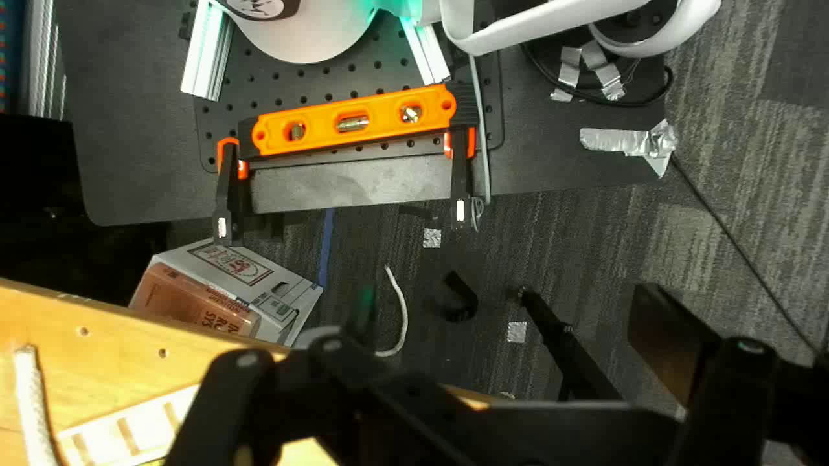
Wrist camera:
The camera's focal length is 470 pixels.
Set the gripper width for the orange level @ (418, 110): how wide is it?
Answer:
~41mm
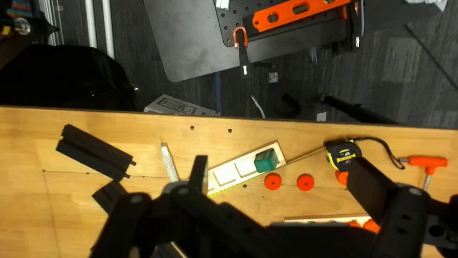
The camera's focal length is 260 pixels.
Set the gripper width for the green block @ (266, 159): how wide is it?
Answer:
~50mm
